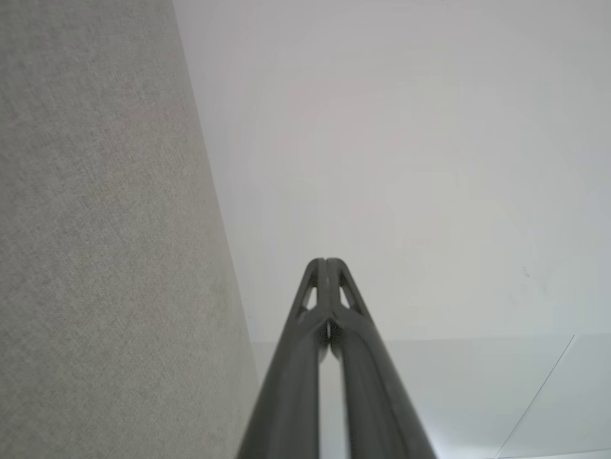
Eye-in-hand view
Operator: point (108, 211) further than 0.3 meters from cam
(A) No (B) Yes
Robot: A
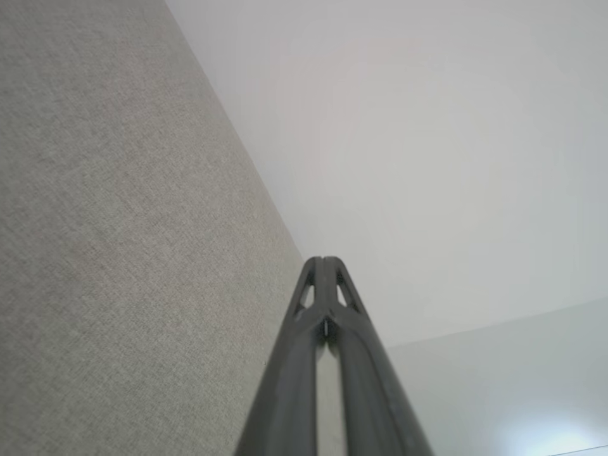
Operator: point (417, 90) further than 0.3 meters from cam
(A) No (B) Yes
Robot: B
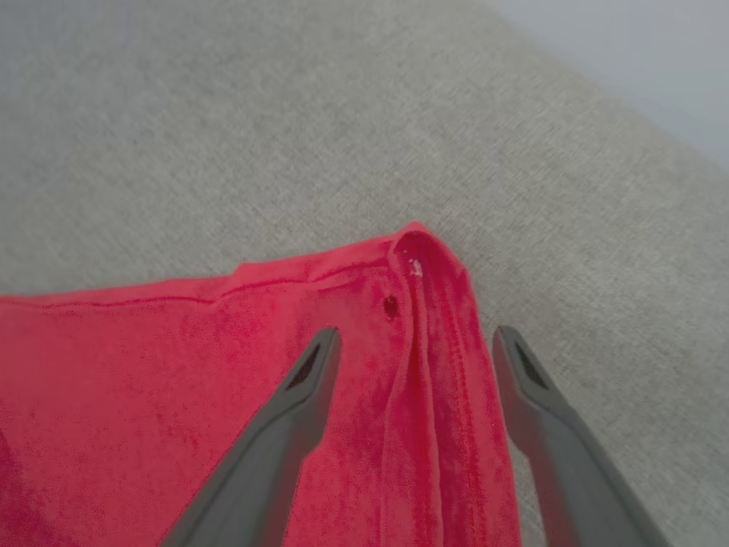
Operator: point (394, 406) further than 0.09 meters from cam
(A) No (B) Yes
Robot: B
